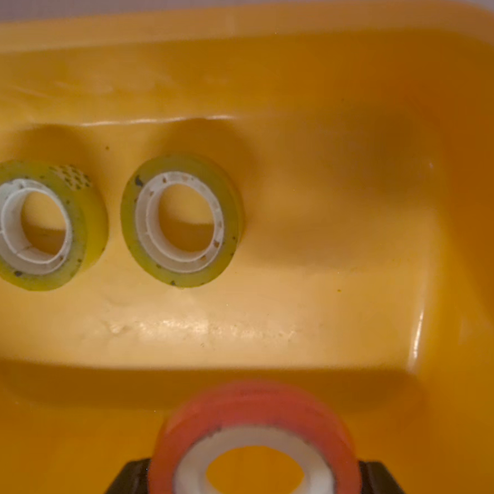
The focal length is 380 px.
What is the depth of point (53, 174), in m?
0.142
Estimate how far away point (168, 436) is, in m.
0.083
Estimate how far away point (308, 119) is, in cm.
14.5
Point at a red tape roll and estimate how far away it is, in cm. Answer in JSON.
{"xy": [243, 414], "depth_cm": 8.0}
